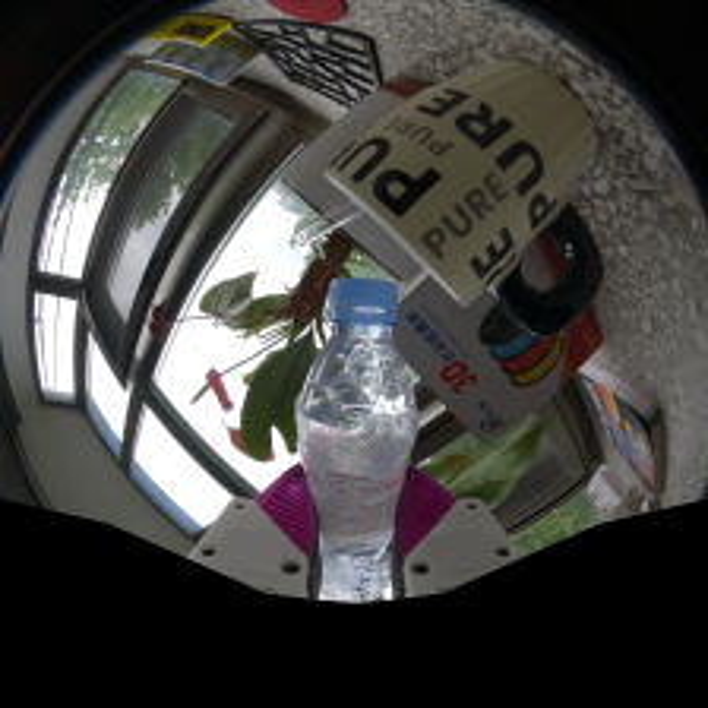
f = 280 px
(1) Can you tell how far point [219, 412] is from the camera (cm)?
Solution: 85.4 cm.
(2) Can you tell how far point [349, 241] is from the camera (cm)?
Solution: 24.9 cm.
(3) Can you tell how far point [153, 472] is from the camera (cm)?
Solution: 117.1 cm.
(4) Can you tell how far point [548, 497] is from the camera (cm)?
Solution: 60.1 cm.
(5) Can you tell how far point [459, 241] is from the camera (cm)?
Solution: 8.0 cm.
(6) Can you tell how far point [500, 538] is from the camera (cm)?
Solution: 7.1 cm.
